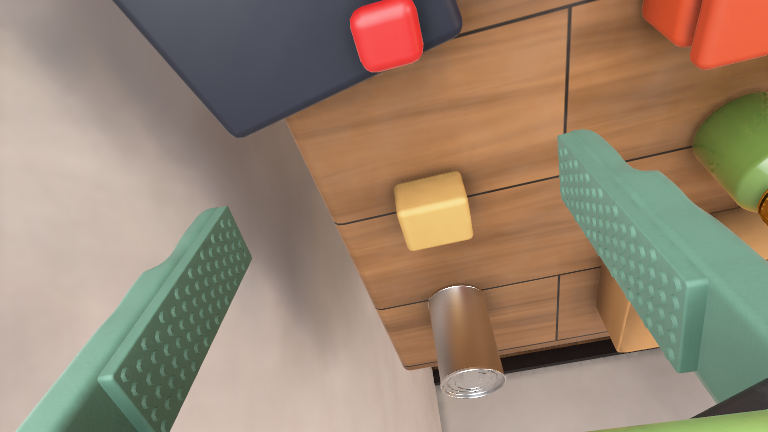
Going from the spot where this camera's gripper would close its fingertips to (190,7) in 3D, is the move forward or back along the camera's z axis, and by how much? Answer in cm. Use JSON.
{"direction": "forward", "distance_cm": 7.1}

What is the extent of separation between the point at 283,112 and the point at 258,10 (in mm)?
57

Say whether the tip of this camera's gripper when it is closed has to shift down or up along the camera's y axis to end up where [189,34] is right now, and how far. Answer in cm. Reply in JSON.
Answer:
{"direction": "up", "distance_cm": 8.6}

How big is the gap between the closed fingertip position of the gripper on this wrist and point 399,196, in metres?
0.210

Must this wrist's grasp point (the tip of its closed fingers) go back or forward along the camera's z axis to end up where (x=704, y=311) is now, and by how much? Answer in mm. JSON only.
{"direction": "back", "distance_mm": 70}

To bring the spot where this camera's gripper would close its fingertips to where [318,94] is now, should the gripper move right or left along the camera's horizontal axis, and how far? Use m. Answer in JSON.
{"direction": "left", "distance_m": 0.039}

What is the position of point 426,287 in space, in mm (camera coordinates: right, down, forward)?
(44, 74, 473)

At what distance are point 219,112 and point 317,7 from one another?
83 mm

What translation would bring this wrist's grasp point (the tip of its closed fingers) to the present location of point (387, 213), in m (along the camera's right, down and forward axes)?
(0.001, 0.002, 0.247)

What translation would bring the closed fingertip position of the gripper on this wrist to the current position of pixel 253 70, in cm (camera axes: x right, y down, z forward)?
(-7.2, -7.3, 9.6)

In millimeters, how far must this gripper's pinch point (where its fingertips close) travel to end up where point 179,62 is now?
160

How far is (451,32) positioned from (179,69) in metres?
0.144

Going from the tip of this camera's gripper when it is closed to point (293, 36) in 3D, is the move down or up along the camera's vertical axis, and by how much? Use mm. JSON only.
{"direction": "up", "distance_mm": 86}

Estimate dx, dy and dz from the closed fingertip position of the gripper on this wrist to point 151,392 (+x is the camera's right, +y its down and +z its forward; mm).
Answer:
(-53, 43, -48)

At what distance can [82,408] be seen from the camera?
0.084 meters

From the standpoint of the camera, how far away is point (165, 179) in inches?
15.54

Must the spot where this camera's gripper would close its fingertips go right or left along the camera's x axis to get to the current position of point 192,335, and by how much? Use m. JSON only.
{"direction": "left", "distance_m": 0.051}

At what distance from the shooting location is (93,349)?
9.6 centimetres

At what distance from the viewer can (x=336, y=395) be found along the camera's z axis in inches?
28.43

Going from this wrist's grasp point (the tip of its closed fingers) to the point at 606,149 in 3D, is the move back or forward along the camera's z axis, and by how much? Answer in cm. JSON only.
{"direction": "back", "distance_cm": 2.9}
